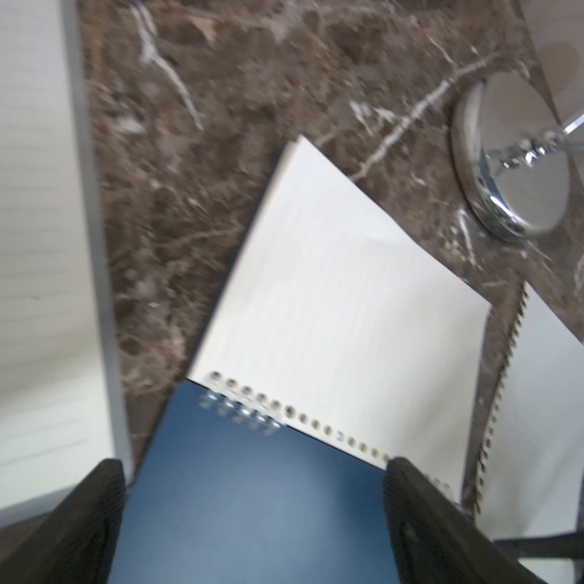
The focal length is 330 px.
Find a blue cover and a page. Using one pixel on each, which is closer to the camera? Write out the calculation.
Blue cover: at (248, 505), depth ≈ 17.3 cm
Page: at (345, 327), depth ≈ 21.4 cm
Comparison: 17.3 < 21.4
Answer: blue cover
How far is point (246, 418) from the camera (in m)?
0.178
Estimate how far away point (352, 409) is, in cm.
20.8
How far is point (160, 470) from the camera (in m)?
0.157
